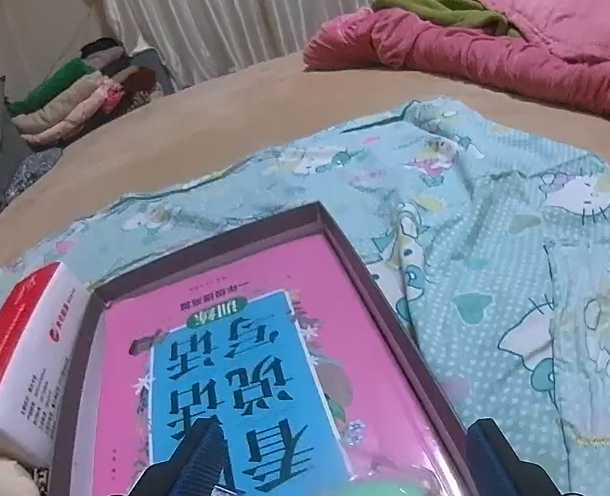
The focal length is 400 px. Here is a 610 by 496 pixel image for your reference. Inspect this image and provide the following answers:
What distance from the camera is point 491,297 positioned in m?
0.239

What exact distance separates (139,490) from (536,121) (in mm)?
599

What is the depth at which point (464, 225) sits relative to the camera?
31.2 centimetres

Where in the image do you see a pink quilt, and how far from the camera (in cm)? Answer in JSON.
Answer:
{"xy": [582, 63], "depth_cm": 47.0}

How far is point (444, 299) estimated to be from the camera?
0.801 feet

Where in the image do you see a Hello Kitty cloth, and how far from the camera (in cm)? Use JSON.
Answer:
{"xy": [582, 277], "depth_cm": 22.4}

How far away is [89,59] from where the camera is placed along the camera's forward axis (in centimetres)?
192.6

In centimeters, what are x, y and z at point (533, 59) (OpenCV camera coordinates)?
(36.6, -33.9, 54.6)

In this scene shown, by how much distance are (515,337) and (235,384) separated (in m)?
0.173

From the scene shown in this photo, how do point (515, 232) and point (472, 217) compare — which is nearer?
point (515, 232)

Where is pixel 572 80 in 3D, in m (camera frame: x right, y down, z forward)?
(0.389, -0.278, 0.474)

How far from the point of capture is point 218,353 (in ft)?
0.870

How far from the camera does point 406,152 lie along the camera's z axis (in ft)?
1.521

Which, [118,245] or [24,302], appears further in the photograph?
[118,245]

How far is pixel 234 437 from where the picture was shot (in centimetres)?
20.6

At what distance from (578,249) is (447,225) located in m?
0.109

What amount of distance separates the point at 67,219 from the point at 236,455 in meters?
0.638

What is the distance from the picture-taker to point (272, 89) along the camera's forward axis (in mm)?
1031

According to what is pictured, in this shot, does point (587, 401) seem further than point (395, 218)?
No
